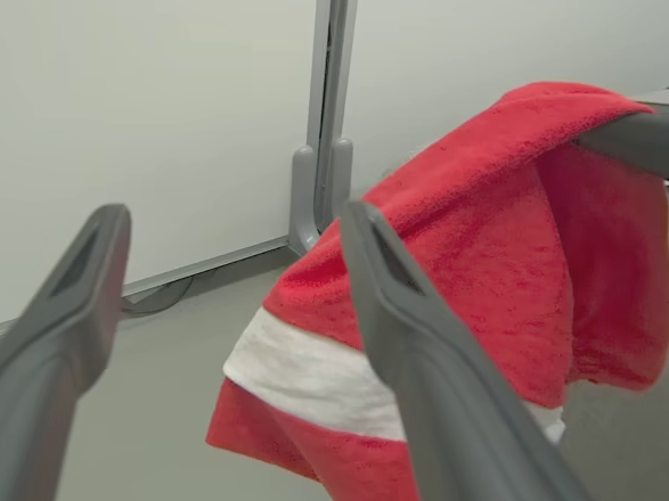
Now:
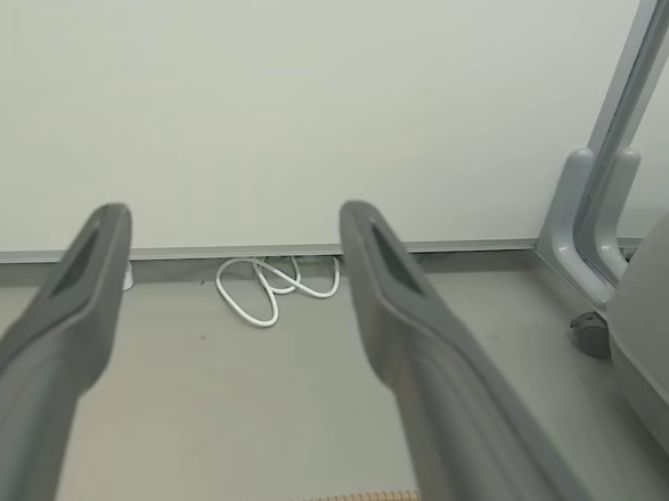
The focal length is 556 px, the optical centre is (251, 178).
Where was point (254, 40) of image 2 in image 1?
out of view
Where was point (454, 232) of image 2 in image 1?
[211, 250]
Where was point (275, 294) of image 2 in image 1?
hidden
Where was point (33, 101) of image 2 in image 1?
out of view
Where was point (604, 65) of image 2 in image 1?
[301, 69]
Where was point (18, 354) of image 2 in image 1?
on the gripper
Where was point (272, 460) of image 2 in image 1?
out of view
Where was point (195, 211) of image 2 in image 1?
out of view
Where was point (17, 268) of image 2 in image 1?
out of view
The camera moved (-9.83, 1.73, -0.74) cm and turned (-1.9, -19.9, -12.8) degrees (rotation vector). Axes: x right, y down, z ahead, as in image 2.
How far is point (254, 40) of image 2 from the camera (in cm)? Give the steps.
Same point in image 1: out of view, so can't triangulate
Estimated depth ≈ 68.6 cm
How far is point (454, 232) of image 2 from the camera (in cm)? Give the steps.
Same point in image 1: (211, 250)
Lens distortion: small
Without the rotation = (211, 250) rotated by (1.9, 19.9, 12.8) degrees = (393, 244)
Parallax in x = 393 − 454 = -61 px
Pixels from centre = 393 − 251 = 142 px
Depth = (focal length × move right − pixels from centre × move ahead) / parallax = (556 × (-9.83) − 142 × (-0.74)) / (-61) = (-5465.48 − (-105.08)) / (-61) = -5360.4 / (-61) = 87.9 cm
